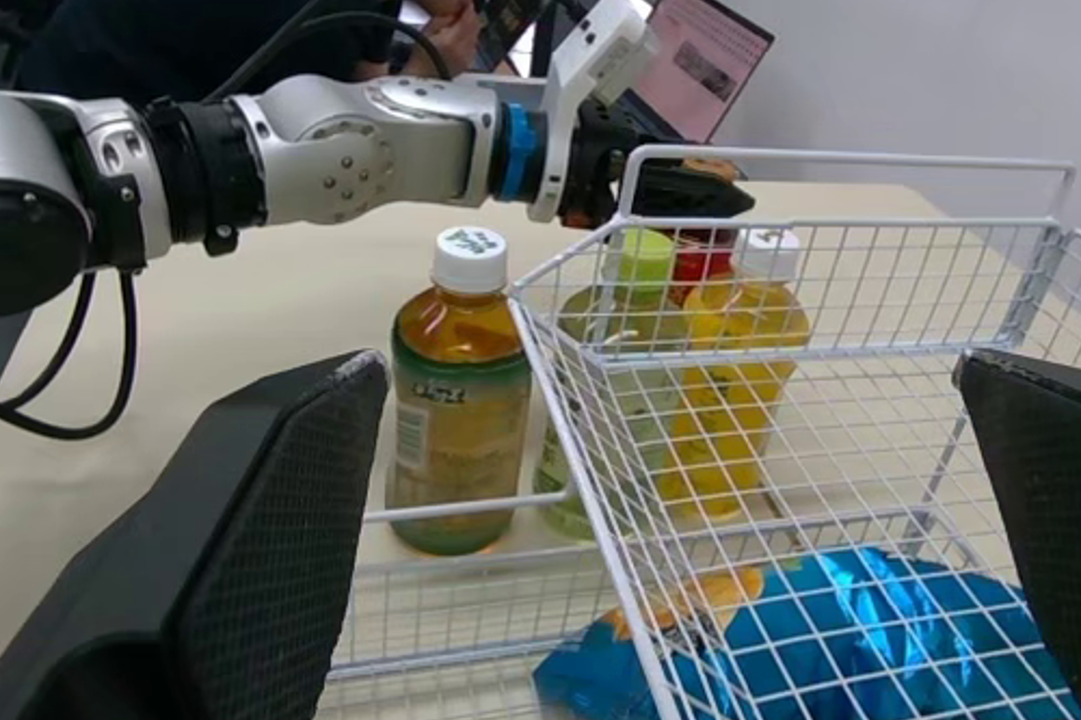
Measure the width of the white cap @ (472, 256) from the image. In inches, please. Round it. approximately 1 in
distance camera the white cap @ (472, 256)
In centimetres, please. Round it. approximately 34 cm
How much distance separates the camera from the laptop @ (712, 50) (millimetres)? approximately 1265 mm
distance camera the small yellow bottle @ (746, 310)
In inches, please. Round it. approximately 15 in
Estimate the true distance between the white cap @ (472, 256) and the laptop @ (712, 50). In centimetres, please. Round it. approximately 101 cm
